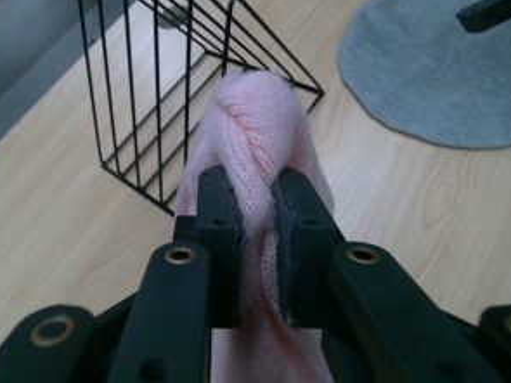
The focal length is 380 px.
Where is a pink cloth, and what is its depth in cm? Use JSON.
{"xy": [253, 139], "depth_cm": 9.7}
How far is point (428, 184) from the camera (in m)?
0.312
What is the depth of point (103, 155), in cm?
41.8
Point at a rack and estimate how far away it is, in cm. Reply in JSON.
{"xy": [156, 89], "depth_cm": 34.2}
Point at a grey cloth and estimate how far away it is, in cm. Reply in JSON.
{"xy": [470, 90], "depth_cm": 34.4}
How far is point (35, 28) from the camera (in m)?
1.703
